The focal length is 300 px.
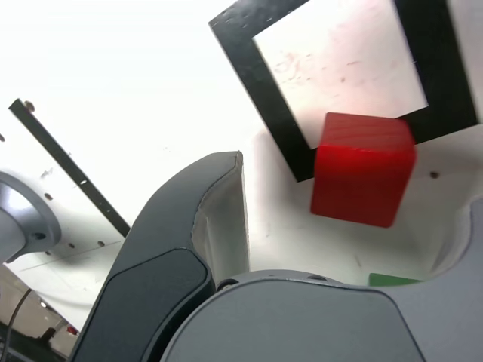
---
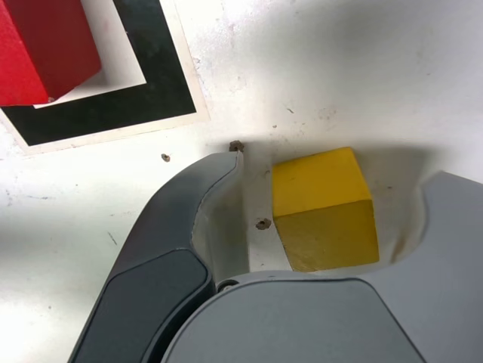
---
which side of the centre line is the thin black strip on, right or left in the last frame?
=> left
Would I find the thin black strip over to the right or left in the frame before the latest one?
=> left
